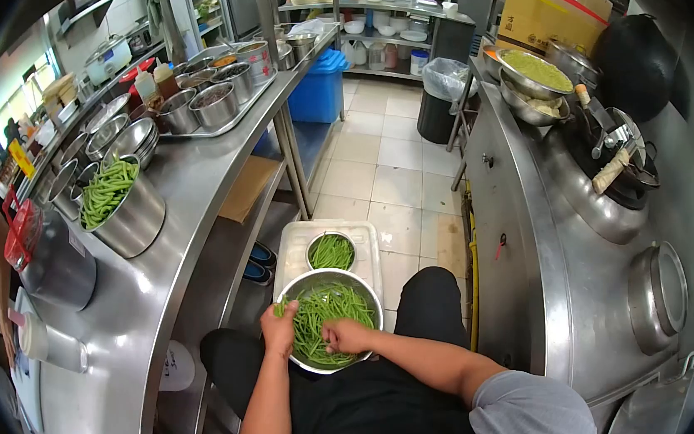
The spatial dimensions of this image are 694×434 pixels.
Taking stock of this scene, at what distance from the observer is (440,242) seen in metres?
1.359

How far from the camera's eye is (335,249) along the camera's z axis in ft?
2.970

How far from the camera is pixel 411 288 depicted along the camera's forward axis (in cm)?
68.4

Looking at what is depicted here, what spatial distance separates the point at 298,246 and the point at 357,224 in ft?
0.818

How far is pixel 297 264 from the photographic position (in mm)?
943

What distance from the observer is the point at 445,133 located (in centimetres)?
170.0

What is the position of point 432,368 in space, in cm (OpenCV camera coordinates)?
(16.7, 30.1, 42.5)

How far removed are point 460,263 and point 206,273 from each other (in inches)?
47.48

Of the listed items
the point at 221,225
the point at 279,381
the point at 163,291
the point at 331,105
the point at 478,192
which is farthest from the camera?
the point at 331,105

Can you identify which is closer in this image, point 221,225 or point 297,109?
point 221,225

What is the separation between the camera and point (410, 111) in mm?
2017

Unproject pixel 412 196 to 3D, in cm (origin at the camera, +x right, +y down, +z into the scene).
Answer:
(39.5, -12.4, 152.2)

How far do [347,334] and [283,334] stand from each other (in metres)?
0.154

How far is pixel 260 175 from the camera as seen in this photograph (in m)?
0.888

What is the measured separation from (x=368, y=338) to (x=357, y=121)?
68.22 inches

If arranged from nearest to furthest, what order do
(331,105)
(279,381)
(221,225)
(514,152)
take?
(279,381)
(514,152)
(221,225)
(331,105)

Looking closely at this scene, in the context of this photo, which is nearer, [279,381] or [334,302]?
[279,381]

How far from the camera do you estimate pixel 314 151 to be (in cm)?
149.4

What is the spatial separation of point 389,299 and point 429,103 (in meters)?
1.280

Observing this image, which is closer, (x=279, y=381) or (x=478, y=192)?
(x=279, y=381)

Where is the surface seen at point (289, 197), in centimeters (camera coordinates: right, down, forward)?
(-29.6, -10.0, 130.1)

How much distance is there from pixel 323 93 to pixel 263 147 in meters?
0.515

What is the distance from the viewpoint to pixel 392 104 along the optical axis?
211.1 cm
